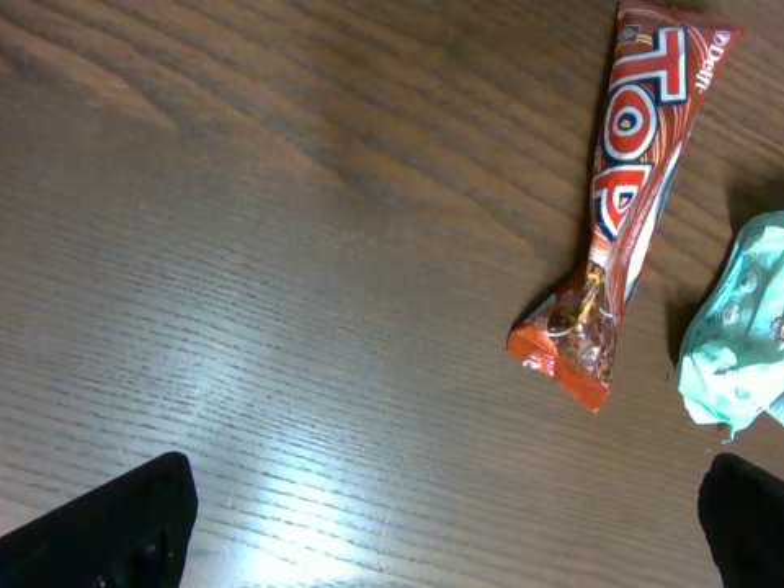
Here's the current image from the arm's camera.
The image puts the teal packet at (748,334) at a depth of 24.1 cm.
The off-center distance of the teal packet at (748,334) from the gripper centerline is 13.9 cm to the right.
